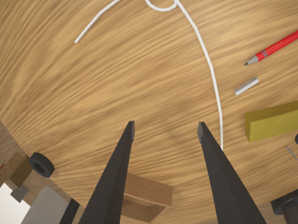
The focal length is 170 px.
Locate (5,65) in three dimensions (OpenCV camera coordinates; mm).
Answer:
(-249, -73, 220)

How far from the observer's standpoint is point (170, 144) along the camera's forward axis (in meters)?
0.243

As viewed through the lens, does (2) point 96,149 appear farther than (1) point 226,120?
Yes

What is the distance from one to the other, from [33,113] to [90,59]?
16.2cm

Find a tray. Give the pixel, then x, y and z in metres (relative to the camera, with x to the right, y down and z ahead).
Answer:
(147, 194), at (-0.004, 0.136, 0.266)

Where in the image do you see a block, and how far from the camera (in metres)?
(274,120), 0.174 metres

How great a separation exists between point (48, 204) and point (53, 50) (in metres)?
2.618

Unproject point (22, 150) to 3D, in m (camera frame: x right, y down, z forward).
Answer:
(-1.636, 0.535, 1.797)

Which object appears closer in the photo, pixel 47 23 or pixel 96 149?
pixel 47 23

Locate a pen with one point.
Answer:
(282, 42)

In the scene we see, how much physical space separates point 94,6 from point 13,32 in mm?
150

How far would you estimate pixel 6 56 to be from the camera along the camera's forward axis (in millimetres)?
210

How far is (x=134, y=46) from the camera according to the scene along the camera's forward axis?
18.0cm

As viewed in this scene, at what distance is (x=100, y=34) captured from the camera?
17.7cm

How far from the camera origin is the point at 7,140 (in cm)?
177.5

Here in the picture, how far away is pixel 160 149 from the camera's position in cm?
25.1

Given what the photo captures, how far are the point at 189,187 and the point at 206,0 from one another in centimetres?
29.1

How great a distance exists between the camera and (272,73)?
0.548 ft

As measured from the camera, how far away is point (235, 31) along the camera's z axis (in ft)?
0.501
